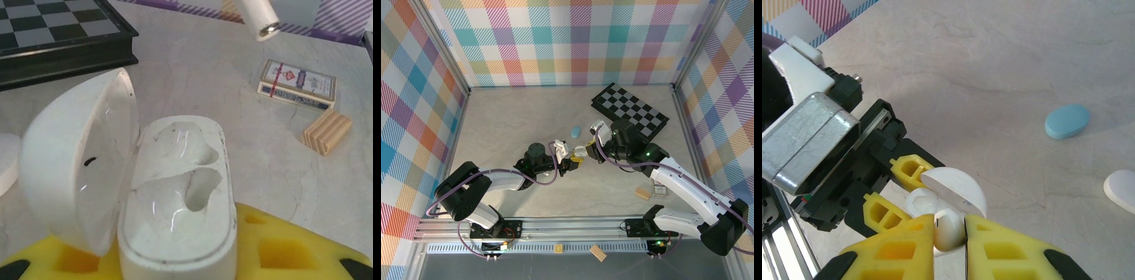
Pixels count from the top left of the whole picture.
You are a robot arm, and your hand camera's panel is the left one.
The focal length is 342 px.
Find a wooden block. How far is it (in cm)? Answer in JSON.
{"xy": [327, 131], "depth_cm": 34.9}
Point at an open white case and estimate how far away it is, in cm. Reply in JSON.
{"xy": [169, 216], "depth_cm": 5.9}
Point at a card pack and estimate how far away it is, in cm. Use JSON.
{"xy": [297, 82], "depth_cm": 41.0}
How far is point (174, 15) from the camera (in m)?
0.593
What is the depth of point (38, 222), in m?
0.253
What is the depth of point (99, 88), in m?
0.066
